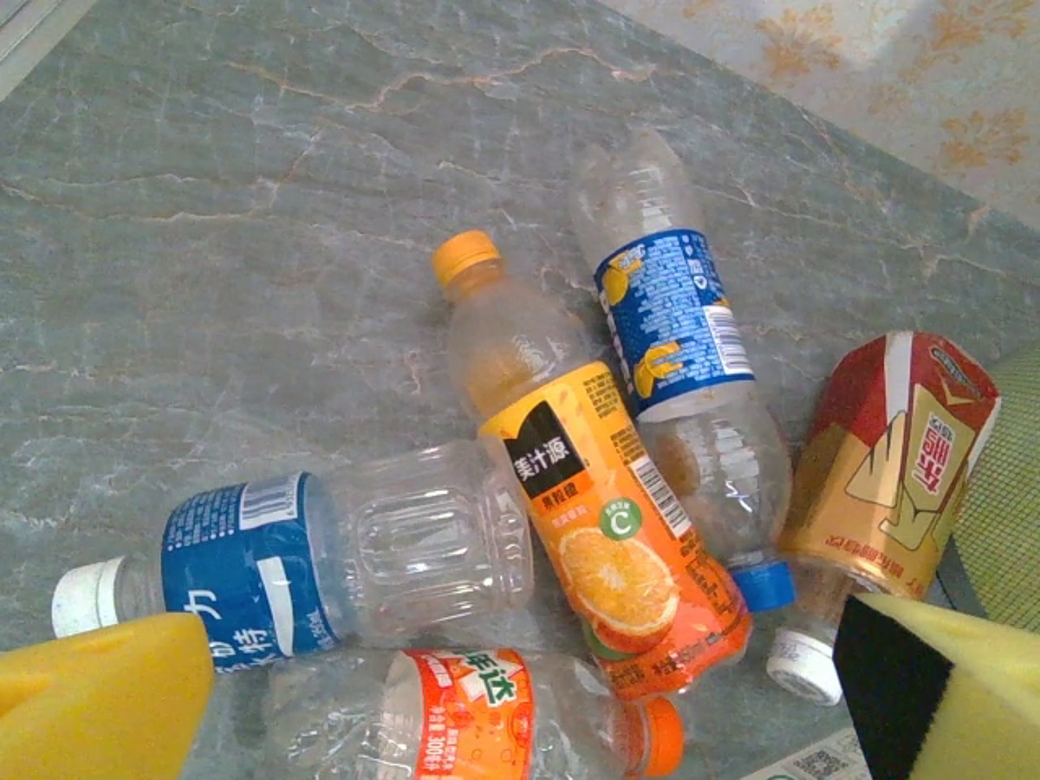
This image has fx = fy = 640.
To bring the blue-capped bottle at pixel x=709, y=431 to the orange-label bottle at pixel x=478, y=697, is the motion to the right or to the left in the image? Left.
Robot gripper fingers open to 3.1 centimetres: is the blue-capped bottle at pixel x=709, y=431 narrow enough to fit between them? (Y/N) N.
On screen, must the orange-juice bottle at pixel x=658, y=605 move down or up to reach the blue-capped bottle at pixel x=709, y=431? Up.
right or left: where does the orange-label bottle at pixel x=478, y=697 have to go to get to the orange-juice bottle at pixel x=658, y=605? Right.
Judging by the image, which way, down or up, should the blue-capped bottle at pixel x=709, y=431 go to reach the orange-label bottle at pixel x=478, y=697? Down.
